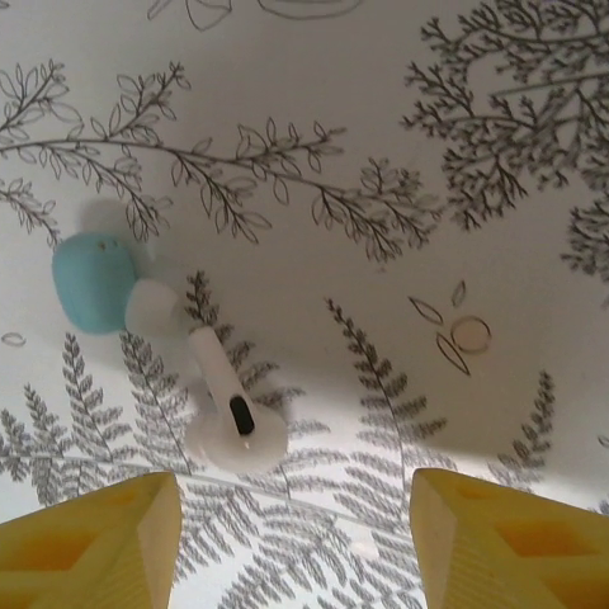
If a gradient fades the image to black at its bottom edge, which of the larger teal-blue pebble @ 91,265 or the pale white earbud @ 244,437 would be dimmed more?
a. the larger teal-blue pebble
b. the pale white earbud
b. the pale white earbud
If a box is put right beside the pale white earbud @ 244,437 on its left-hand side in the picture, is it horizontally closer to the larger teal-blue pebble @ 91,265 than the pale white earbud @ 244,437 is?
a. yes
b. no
a. yes
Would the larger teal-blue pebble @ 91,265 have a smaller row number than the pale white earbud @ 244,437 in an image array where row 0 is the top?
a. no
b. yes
b. yes
